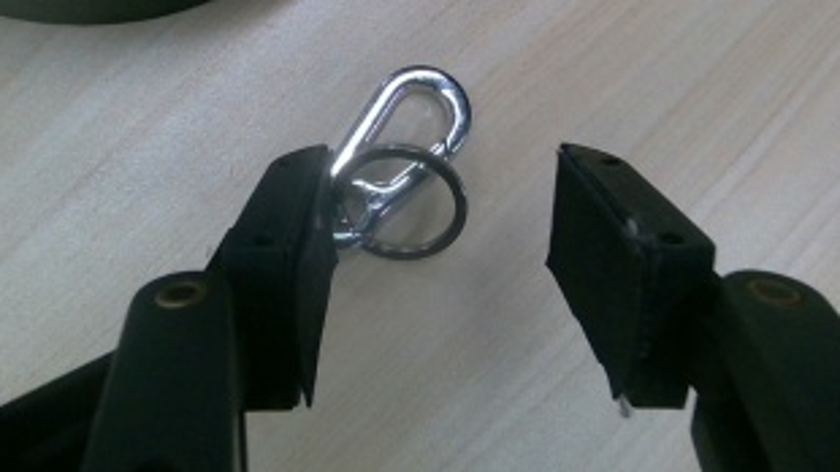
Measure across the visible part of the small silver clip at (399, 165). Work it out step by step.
Real span ≈ 4.4 cm
Edges: (394, 256), (405, 70)
Apparent span = √((405 − 394)² + (256 − 70)²) = 186 px
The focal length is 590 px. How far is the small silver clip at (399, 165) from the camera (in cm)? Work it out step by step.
Depth = focal length × real span / apparent span = 590 × 4.4 / 186 = 14.0 cm
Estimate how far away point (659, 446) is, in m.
0.147
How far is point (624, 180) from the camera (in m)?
0.087
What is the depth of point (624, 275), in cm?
7.6
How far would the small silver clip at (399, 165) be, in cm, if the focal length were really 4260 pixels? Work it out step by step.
Depth = focal length × real span / apparent span = 4260 × 4.4 / 186 = 100.8 cm
